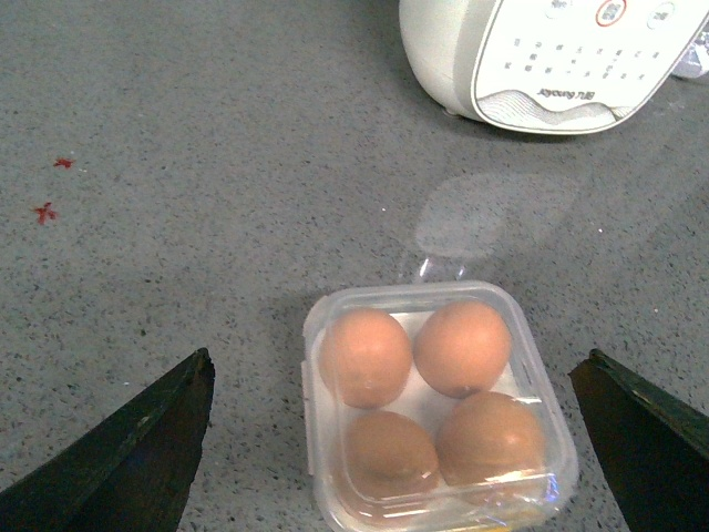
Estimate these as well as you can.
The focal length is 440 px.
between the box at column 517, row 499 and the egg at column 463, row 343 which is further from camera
The egg.
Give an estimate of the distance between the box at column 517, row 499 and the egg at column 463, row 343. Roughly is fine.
6 cm.
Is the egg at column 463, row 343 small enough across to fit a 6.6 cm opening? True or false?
True.
